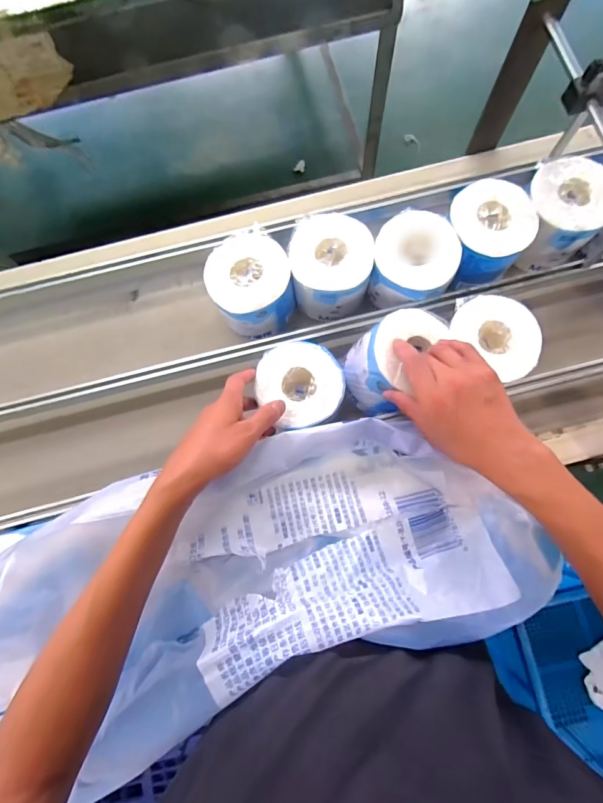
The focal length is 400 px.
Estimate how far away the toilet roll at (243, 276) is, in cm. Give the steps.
Edge pixels: (253, 227), (253, 339)
Real span ~ 15.7 cm
Apparent span = 339 - 227 = 112 px
Distance from the camera = focal length * real span / apparent span = 400 * 15.7 / 112 = 56.1 cm
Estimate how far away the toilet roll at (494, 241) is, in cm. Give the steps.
Edge pixels: (492, 178), (492, 282)
Real span ~ 14.8 cm
Apparent span = 282 - 178 = 104 px
Distance from the camera = focal length * real span / apparent span = 400 * 14.8 / 104 = 56.9 cm
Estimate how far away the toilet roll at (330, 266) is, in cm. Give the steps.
Edge pixels: (333, 212), (332, 320)
Real span ~ 15.6 cm
Apparent span = sqrt((333 - 332)**2 + (320 - 212)**2) = 108 px
Distance from the camera = focal length * real span / apparent span = 400 * 15.6 / 108 = 57.8 cm
